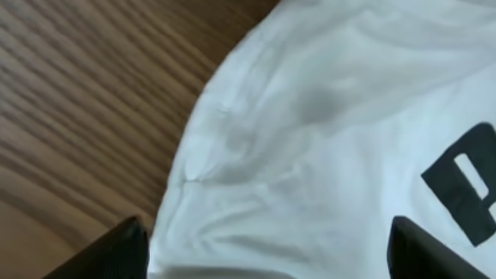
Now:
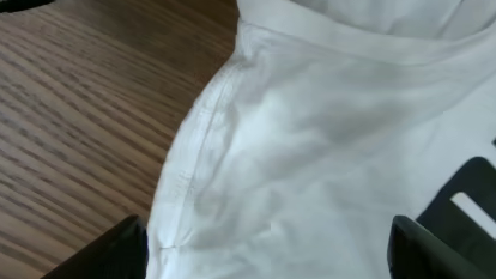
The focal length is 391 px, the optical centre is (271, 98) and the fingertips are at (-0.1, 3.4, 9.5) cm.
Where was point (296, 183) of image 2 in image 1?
[326, 128]
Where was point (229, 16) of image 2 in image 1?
out of view
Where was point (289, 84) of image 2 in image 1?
[340, 28]
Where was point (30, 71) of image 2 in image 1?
out of view
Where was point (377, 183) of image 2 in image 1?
[397, 137]
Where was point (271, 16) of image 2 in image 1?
out of view
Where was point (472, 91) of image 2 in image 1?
out of view
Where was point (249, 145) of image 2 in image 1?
[289, 85]
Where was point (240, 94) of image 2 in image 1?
[296, 31]
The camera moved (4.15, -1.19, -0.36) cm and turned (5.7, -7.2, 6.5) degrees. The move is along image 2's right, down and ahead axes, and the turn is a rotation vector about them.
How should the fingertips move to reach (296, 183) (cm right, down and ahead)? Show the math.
In image 1: (326, 128)
Lens distortion: small
With the camera's turn undone = (326, 128) rotated by (-5.7, 7.2, -6.5) degrees = (384, 159)
Parallax in x = 384 − 296 = 88 px
Pixels from centre = 384 − 271 = 113 px
Depth = (focal length × move right − pixels from centre × move ahead) / parallax = (391 × 4.15 − 113 × (-0.36)) / 88 = (1622.65 − (-40.68)) / 88 = 1663.33 / 88 = 18.9 cm
Right of the camera = (x − centre x) × depth / focal length = (296 − 271) × 18.9 / 391 = 1.2 cm
Down from the camera = (y − centre y) × depth / focal length = (183 − 98) × 18.9 / 391 = 4.1 cm
Offset = (right, down, depth) − fingertips = (1.2, 4.1, 18.9) − (-0.1, 3.4, 9.5) = (1.3, 0.7, 9.4) cm
Between the fingers? no
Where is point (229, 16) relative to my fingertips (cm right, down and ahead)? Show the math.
In image 1: out of view, so can't triangulate
Estimated depth ≈ 17.1 cm
Right of the camera = (x − centre x) × depth / focal length = (229 − 271) × 17.1 / 391 = -1.8 cm
Down from the camera = (y − centre y) × depth / focal length = (16 − 98) × 17.1 / 391 = -3.6 cm
Offset = (right, down, depth) − fingertips = (-1.8, -3.6, 17.1) − (-0.1, 3.4, 9.5) = (-1.7, -7.0, 7.6) cm
Between the fingers? no
